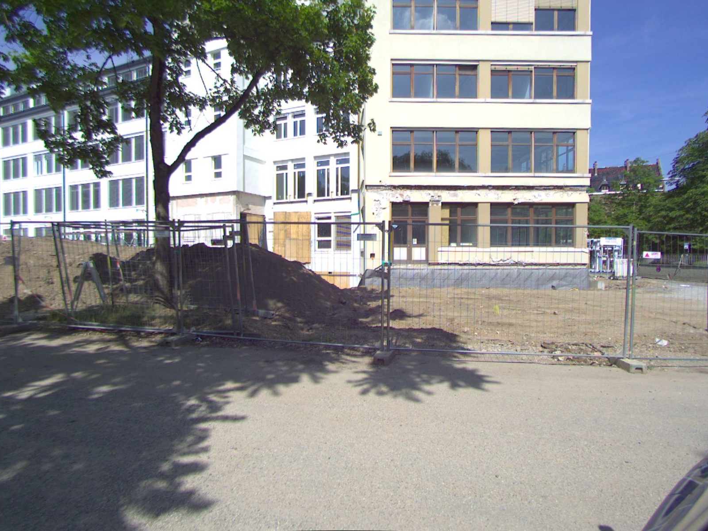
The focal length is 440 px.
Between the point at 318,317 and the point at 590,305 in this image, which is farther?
the point at 590,305

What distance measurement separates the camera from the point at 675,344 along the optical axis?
7.75 meters

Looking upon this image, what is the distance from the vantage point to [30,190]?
4954 cm

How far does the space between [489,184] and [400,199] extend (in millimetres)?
5258

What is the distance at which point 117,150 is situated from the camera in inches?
486

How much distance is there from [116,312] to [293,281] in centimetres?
484

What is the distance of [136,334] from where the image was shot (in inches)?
311

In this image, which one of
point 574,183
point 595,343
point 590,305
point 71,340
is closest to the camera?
point 71,340

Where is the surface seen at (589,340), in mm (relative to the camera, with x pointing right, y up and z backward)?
(4519, -1375, -8548)

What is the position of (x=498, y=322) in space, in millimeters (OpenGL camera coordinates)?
(3342, -1261, -10226)

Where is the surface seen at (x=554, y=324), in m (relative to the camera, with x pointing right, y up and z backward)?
(4.56, -1.29, -10.13)

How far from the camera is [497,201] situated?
85.3ft

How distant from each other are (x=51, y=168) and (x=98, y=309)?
48960 mm

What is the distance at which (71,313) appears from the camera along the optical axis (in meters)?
8.84

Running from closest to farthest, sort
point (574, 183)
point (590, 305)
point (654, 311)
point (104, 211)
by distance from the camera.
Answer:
point (654, 311)
point (590, 305)
point (574, 183)
point (104, 211)

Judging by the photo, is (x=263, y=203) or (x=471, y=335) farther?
(x=263, y=203)

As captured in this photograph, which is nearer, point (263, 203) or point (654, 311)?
point (654, 311)

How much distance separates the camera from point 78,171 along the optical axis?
45.6m

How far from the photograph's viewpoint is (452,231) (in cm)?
3172

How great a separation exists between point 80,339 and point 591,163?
27554 mm

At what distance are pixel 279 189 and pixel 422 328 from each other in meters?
29.5

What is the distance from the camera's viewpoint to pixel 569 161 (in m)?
27.8

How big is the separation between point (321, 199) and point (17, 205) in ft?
136
